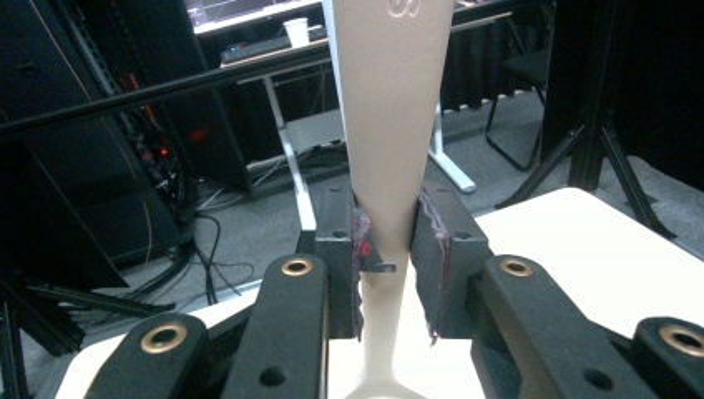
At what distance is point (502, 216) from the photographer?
567mm

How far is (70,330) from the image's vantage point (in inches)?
53.18

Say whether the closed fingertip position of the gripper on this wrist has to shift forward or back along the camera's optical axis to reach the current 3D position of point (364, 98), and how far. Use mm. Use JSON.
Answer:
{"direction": "back", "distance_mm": 37}

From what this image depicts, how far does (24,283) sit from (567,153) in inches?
77.79

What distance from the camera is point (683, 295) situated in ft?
1.334

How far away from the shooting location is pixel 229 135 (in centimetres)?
167.7

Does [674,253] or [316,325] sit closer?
[316,325]

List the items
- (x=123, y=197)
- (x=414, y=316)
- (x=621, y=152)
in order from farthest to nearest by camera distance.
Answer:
(x=123, y=197)
(x=621, y=152)
(x=414, y=316)

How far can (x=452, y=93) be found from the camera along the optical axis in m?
2.288

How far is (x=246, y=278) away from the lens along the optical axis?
1410mm

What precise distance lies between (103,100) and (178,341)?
3.779 ft

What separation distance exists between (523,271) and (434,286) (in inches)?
0.82

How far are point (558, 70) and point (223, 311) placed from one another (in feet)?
4.193

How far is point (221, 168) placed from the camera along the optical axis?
187.7 centimetres

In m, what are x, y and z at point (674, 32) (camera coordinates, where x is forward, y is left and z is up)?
(1.035, -0.931, 0.483)

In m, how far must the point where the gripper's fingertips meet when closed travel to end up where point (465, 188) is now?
1.630

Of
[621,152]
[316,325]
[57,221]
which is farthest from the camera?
[621,152]

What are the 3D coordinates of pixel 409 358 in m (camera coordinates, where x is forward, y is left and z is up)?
(0.402, -0.064, -0.177)

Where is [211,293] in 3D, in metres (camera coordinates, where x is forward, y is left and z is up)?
(1.376, 0.538, -0.358)

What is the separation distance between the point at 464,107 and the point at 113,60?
77.36 inches

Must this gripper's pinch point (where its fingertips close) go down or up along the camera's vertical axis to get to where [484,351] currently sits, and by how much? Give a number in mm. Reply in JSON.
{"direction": "down", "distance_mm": 30}

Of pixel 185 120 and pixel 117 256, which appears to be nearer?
pixel 117 256

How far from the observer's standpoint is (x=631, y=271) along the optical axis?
17.43 inches

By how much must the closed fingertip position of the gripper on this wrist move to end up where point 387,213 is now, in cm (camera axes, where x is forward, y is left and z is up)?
(-1.6, 0.0, -0.2)

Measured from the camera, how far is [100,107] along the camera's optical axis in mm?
966

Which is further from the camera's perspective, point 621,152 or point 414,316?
point 621,152

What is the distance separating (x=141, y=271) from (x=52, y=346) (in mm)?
385
